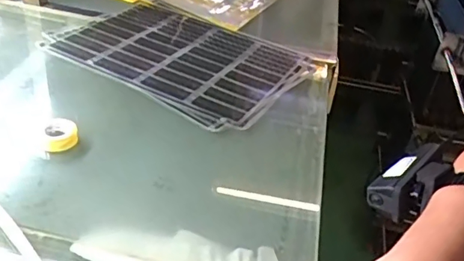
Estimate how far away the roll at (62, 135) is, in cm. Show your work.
Endpoints: (40, 136), (78, 136)
Real size ≈ 4.1 cm
Size in pixels = 78 − 40 = 38 px
Focal length ≈ 480 px
Depth = focal length × real size ÷ size in pixels = 480 × 4.1 ÷ 38 = 51.8 cm
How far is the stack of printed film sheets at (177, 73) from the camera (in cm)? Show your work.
Endpoints: (44, 33), (264, 113)
Real size ≈ 34.8 cm
Size in pixels = √((264 − 44)² + (113 − 33)²) = 234 px
Depth = focal length × real size ÷ size in pixels = 480 × 34.8 ÷ 234 = 71.4 cm
